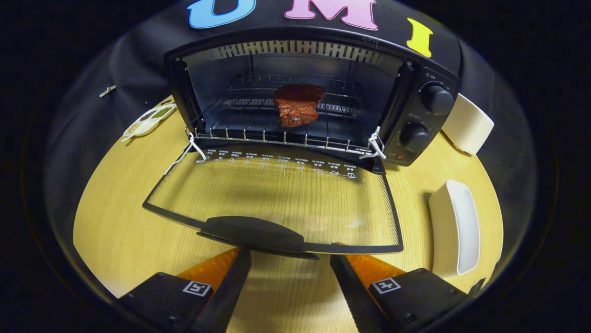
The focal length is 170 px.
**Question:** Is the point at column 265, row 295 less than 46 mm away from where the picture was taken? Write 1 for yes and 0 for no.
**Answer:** 0

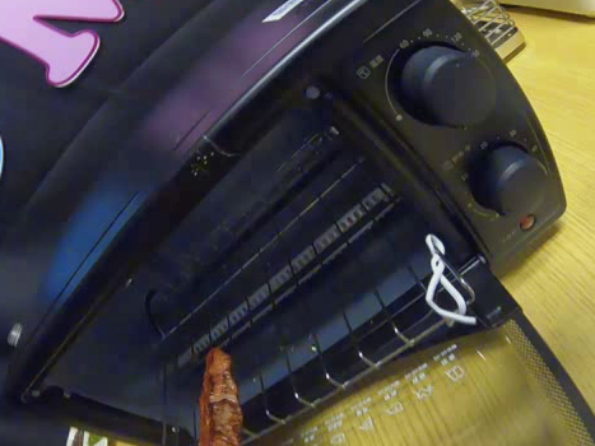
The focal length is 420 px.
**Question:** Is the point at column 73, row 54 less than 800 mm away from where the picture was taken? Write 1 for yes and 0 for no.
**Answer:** 1

